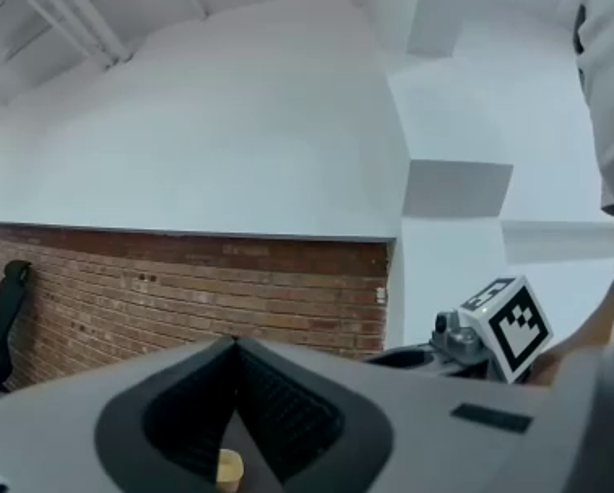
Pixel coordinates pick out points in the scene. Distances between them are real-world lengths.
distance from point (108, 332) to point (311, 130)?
144.0 cm.
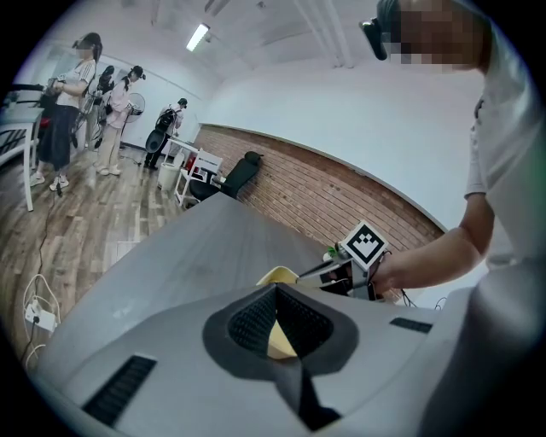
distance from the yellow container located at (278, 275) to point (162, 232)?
26.8 cm.
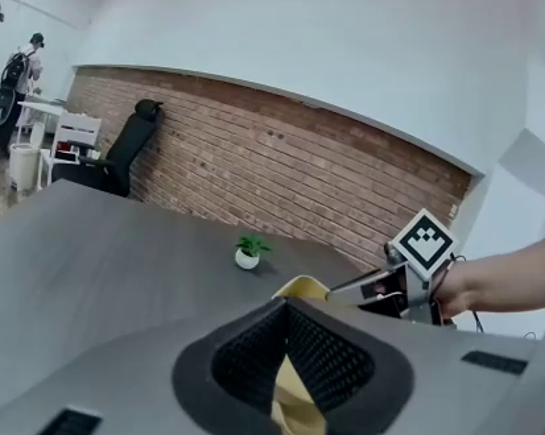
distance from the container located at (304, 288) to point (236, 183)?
102.0 cm.
